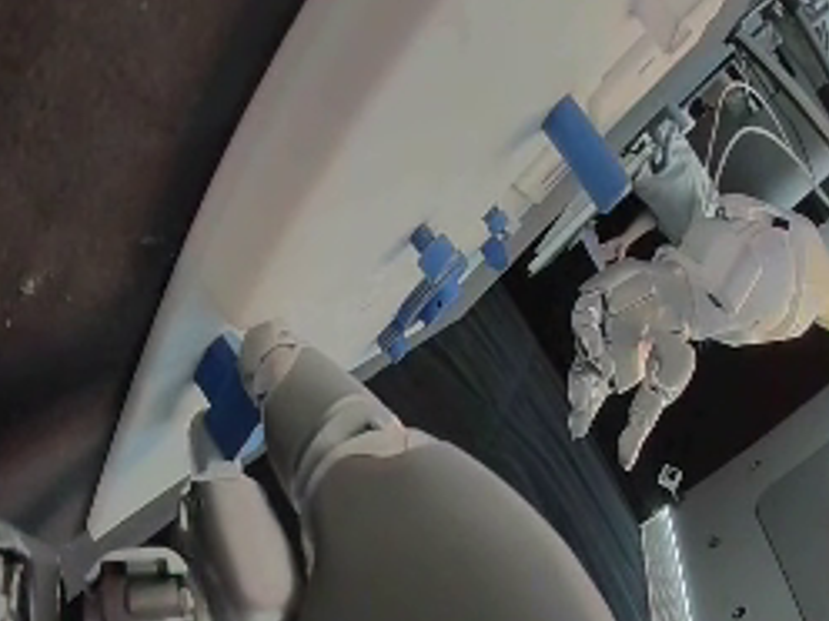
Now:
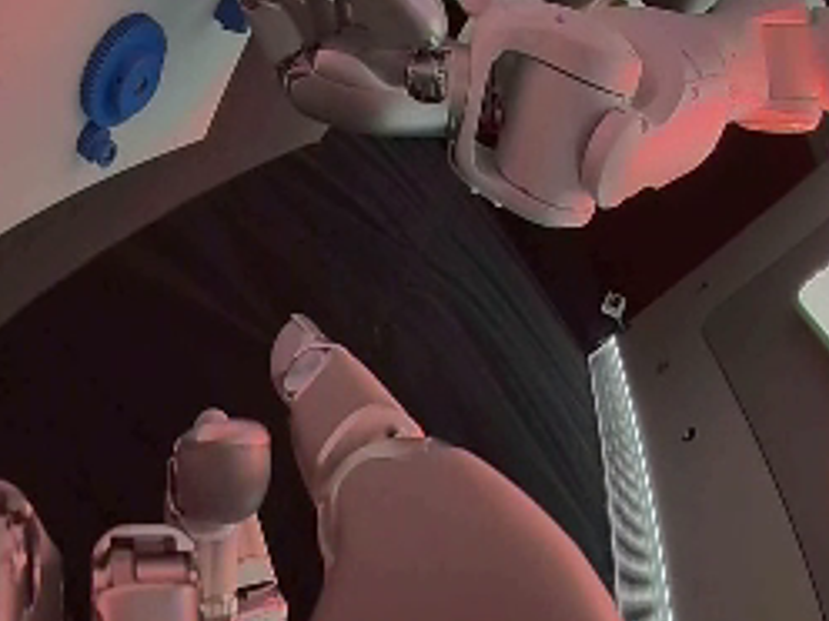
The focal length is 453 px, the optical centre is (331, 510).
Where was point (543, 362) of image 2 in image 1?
[603, 529]
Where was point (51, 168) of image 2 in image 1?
[358, 353]
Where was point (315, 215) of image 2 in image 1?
[416, 368]
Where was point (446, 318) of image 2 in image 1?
[522, 482]
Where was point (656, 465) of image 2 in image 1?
out of view
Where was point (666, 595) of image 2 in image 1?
out of view
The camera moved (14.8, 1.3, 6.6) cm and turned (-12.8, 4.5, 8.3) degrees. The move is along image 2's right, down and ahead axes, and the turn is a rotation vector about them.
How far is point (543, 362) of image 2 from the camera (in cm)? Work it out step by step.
In image 1: (603, 529)
Lens distortion: too large to triangulate
Depth by eye ≈ 214.1 cm
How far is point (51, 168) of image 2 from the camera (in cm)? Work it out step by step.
In image 1: (358, 353)
Lens distortion: too large to triangulate
Depth by eye ≈ 21.4 cm
